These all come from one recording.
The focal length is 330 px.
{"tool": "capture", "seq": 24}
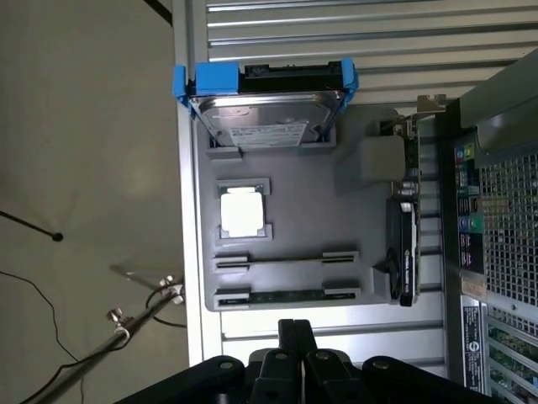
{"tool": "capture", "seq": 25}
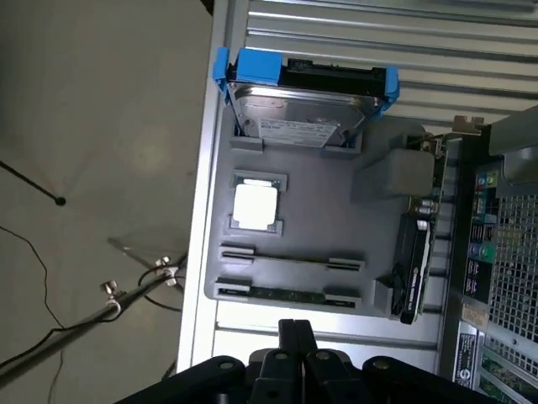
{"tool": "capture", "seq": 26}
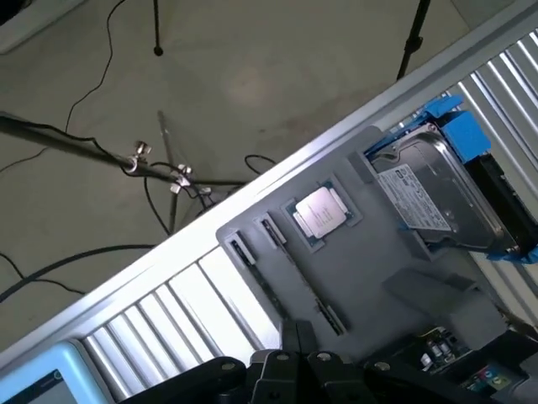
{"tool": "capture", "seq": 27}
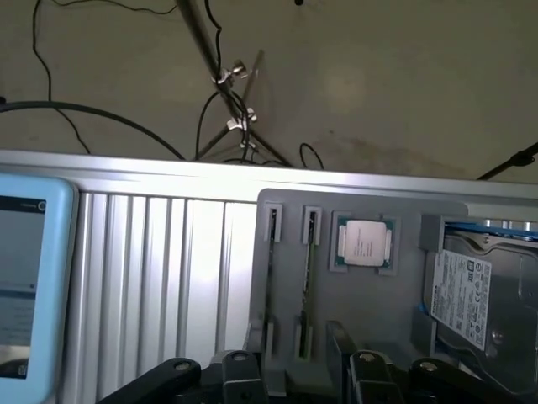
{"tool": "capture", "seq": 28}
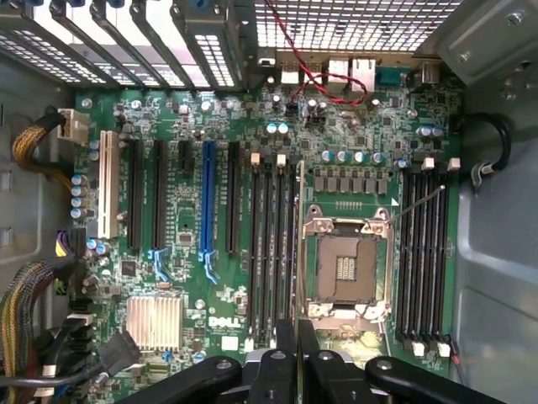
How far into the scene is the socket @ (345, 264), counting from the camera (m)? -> 0.276
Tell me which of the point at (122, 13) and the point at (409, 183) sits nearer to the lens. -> point at (122, 13)
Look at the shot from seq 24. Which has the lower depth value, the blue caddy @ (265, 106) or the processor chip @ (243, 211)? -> blue caddy
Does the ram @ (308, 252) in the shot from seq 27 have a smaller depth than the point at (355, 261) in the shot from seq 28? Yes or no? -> No
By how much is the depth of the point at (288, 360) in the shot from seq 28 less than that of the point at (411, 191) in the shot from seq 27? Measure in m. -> 0.233
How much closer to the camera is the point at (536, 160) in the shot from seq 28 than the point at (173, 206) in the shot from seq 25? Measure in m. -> 1.006
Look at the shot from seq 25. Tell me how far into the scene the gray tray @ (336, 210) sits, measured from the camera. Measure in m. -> 0.348
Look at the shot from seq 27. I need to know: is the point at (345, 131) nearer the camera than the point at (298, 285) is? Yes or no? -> No
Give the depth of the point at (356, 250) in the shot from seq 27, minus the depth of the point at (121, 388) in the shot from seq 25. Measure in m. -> -0.877
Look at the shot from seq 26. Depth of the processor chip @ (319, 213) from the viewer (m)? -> 0.332
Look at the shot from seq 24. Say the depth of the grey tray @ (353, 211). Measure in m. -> 0.350
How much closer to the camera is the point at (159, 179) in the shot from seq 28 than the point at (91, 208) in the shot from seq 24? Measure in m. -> 0.941
